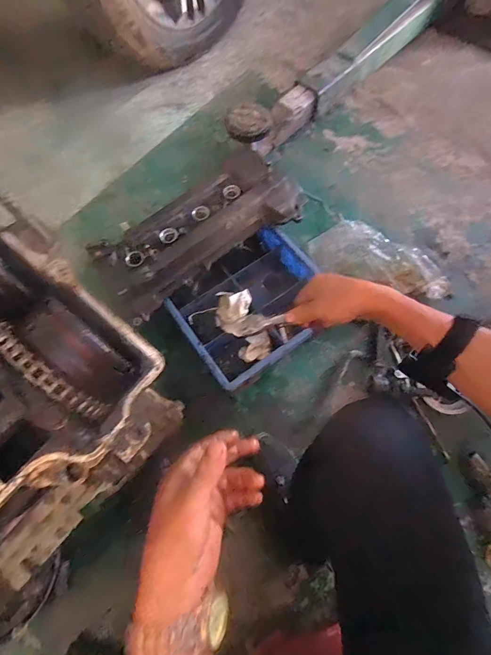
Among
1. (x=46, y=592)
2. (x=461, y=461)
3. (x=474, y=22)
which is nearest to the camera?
(x=46, y=592)

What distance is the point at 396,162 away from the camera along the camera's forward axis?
961 millimetres

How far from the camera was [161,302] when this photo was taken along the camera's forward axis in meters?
0.732

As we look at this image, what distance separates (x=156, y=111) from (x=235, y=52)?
33.3cm

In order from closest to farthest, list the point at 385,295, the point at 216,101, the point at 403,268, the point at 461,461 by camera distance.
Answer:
the point at 385,295
the point at 461,461
the point at 403,268
the point at 216,101

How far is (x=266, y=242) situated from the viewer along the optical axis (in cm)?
78.3

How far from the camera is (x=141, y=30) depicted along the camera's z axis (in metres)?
0.988

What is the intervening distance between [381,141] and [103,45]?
0.873 m

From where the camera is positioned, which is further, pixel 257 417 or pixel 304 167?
pixel 304 167

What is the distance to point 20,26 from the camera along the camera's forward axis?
1.013 metres

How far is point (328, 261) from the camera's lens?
912mm

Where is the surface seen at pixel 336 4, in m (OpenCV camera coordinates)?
(0.339, -1.200, 1.294)

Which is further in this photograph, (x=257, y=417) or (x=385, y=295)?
(x=257, y=417)

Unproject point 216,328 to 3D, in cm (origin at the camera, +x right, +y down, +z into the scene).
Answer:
(-6.5, 0.2, 77.3)

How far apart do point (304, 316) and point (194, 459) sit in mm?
226

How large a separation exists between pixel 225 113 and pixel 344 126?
0.357 meters

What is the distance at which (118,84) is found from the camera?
1.104 meters

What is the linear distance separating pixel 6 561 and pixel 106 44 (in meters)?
1.291

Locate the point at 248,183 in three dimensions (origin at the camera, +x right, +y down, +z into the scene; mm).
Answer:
(6, -314, 756)

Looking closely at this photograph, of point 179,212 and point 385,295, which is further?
point 179,212

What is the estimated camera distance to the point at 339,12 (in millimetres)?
1234

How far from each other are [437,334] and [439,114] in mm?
977

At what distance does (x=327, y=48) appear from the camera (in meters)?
1.149
